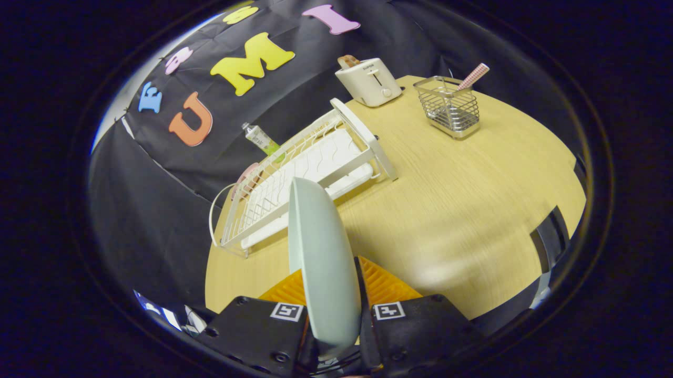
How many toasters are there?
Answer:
There is one toaster.
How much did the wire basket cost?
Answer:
I can't tell the wire basket's price from the photo.
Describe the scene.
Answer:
A gripper with orange fingers holds a pale blue-green object over a light wood table. On the table are a white dish rack, a toaster, a wire basket and a bottle with something green on it. Colorful letters are attached to the dark backdrop behind.
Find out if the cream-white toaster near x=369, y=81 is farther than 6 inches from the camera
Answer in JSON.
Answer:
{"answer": true}
